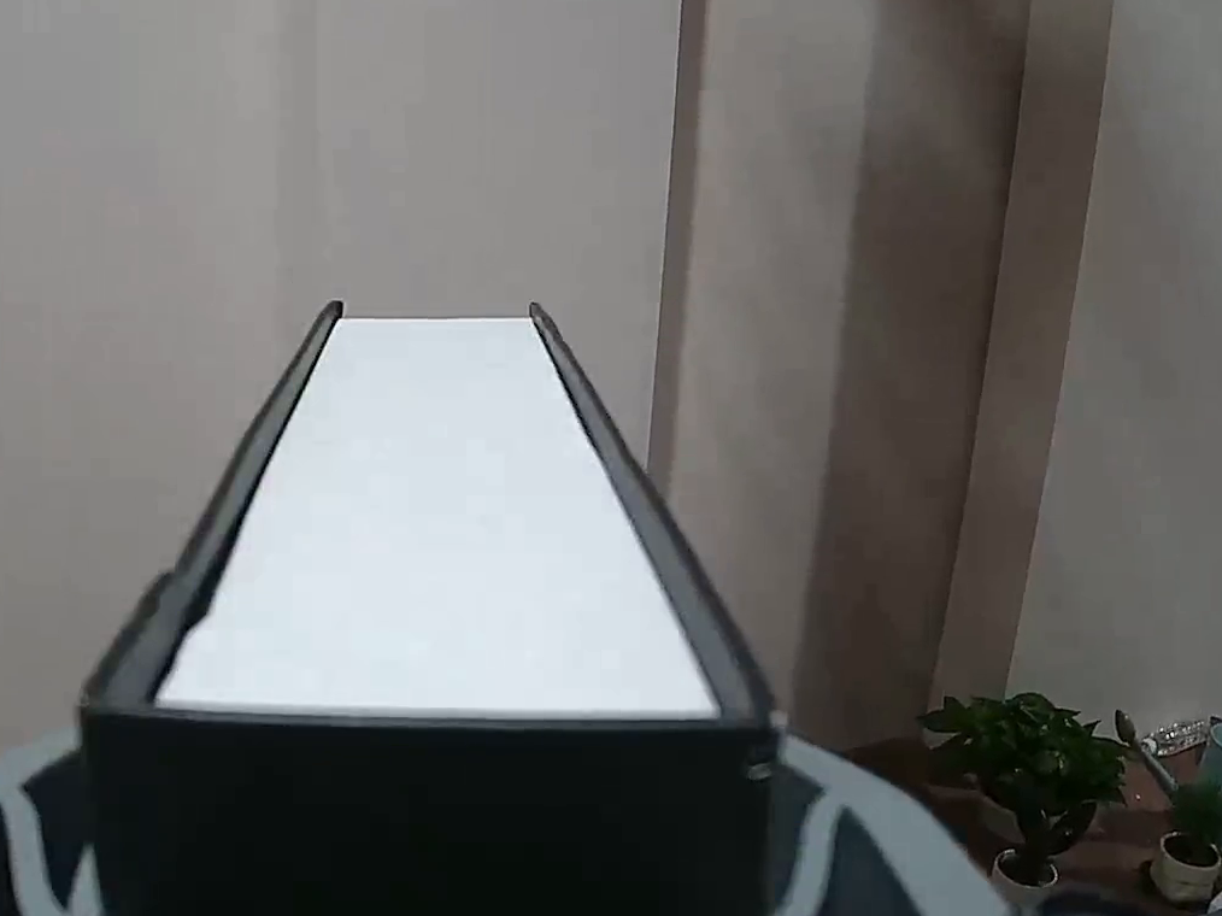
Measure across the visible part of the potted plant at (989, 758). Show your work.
Physical span ~ 31.8 cm
Endpoints: (930, 713), (1085, 832)
Span in pixels = sqrt((1085 - 930)**2 + (832 - 713)**2) = 195 px
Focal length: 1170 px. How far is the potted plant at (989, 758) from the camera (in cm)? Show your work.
Depth = focal length * physical span / span in pixels = 1170 * 31.8 / 195 = 190.8 cm
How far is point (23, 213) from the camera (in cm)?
152.3
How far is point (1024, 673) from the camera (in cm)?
206.9
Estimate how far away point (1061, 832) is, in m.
1.779
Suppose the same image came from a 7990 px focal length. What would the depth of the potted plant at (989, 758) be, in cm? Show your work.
Depth = focal length * physical span / span in pixels = 7990 * 31.8 / 195 = 1303.0 cm
